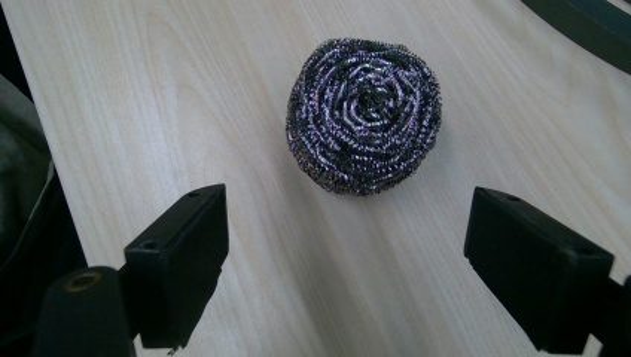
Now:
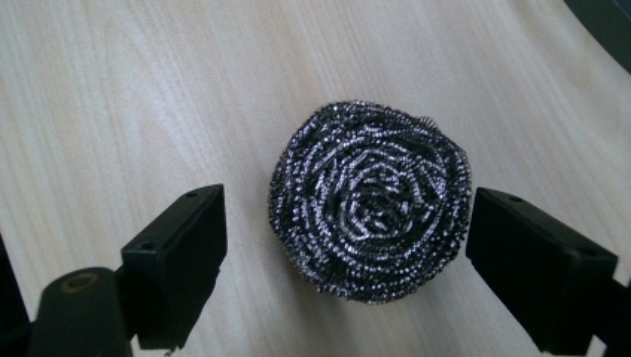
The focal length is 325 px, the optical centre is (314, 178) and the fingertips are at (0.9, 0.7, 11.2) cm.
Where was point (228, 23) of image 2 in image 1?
[245, 9]
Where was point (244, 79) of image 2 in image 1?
[259, 47]
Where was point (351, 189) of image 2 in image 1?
[350, 92]
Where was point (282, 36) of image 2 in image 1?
[287, 16]
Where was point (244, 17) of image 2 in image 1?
[257, 3]
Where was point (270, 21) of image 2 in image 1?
[278, 6]
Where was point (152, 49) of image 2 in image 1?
[185, 30]
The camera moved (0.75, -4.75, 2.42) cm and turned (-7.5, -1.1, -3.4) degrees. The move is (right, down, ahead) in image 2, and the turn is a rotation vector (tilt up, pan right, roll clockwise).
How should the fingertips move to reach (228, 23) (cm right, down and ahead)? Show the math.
Match in image 1: (245, 9)
Lens distortion: small
Corrected for the turn = (245, 9) rotated by (7.5, 1.1, 3.4) degrees = (258, -53)
Parallax in y = -53 − 23 = -76 px
Pixels from centre = -53 − 178 = -231 px
Depth = (focal length × move down − pixels from centre × move ahead) / parallax = (325 × (-4.75) − (-231) × 2.42) / (-76) = (-1543.75 − (-559.02)) / (-76) = -984.73 / (-76) = 13.0 cm
Right of the camera = (x − centre x) × depth / focal length = (228 − 314) × 13.0 / 325 = -3.4 cm
Down from the camera = (y − centre y) × depth / focal length = (23 − 178) × 13.0 / 325 = -6.2 cm
Offset = (right, down, depth) − fingertips = (-3.4, -6.2, 13.0) − (0.9, 0.7, 11.2) = (-4.3, -6.9, 1.8) cm
Between the fingers? no
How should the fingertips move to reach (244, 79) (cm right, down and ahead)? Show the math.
Match in image 1: (259, 47)
Lens distortion: small
Corrected for the turn = (259, 47) rotated by (7.5, 1.1, 3.4) degrees = (272, -8)
Parallax in y = -8 − 79 = -87 px
Pixels from centre = -8 − 178 = -186 px
Depth = (focal length × move down − pixels from centre × move ahead) / parallax = (325 × (-4.75) − (-186) × 2.42) / (-87) = (-1543.75 − (-450.12)) / (-87) = -1093.63 / (-87) = 12.6 cm
Right of the camera = (x − centre x) × depth / focal length = (244 − 314) × 12.6 / 325 = -2.7 cm
Down from the camera = (y − centre y) × depth / focal length = (79 − 178) × 12.6 / 325 = -3.8 cm
Offset = (right, down, depth) − fingertips = (-2.7, -3.8, 12.6) − (0.9, 0.7, 11.2) = (-3.6, -4.5, 1.4) cm
Between the fingers? no
